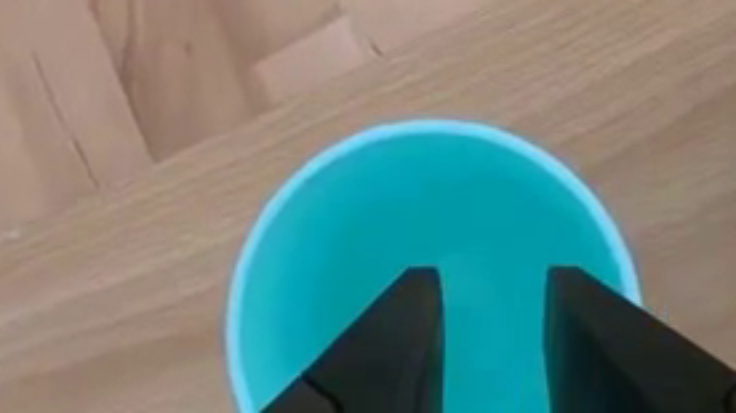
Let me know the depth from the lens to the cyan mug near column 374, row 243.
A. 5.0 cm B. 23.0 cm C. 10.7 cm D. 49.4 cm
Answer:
B. 23.0 cm
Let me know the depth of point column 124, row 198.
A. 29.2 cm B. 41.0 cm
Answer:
A. 29.2 cm
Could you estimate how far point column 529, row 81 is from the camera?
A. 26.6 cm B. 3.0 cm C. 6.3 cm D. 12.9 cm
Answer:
A. 26.6 cm
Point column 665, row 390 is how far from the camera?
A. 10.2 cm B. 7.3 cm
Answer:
B. 7.3 cm
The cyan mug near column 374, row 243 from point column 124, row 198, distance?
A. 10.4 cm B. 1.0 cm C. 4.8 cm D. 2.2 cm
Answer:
A. 10.4 cm
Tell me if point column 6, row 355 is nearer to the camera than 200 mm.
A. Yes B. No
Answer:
B. No
